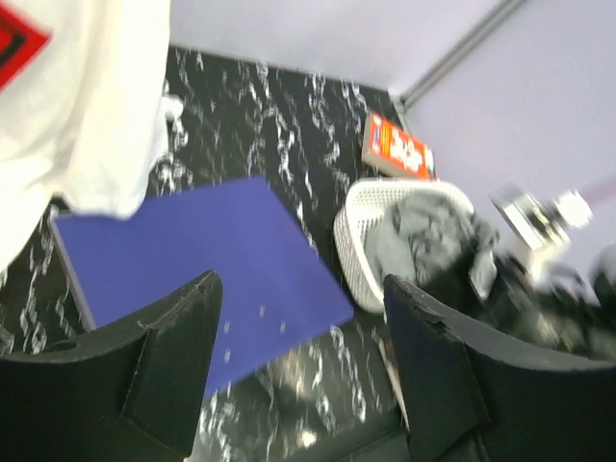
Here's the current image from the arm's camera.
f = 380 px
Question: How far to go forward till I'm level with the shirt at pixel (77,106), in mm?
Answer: 214

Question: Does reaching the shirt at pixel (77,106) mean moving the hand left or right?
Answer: left

